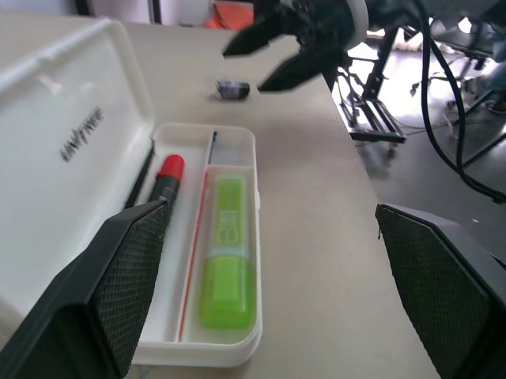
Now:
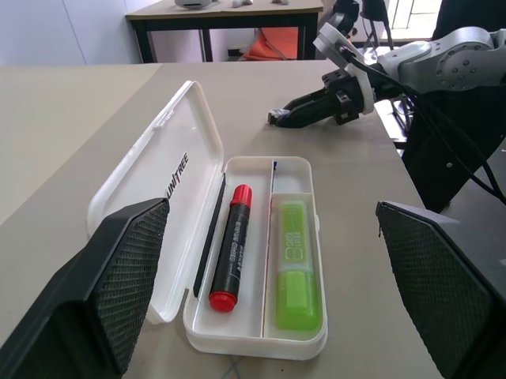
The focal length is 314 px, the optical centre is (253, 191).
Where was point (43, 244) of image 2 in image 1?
out of view
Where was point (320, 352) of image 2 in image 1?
[252, 355]
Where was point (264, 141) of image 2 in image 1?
[205, 111]
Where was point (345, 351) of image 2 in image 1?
[281, 354]
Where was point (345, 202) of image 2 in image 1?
[290, 181]
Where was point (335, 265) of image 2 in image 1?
[275, 251]
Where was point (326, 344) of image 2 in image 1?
[260, 345]
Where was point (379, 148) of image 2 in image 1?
[329, 128]
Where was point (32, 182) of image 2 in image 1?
out of view
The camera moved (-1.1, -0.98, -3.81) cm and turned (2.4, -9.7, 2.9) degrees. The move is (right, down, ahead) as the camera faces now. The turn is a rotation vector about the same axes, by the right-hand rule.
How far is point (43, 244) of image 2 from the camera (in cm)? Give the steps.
Match in image 1: out of view, so can't triangulate
Depth ≈ 26.1 cm
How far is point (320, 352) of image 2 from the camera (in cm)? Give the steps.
Match in image 1: (252, 355)
Lens distortion: small
Without the rotation = (252, 355) rotated by (-2.4, 9.7, -2.9) degrees = (315, 373)
Parallax in y = 373 - 352 = 21 px
Pixels from centre = 373 - 191 = 182 px
Depth = (focal length × move down - pixels from centre × move ahead) / parallax = (314 × (-0.98) - 182 × (-3.81)) / 21 = (-307.72 - (-693.42)) / 21 = 385.7 / 21 = 18.4 cm
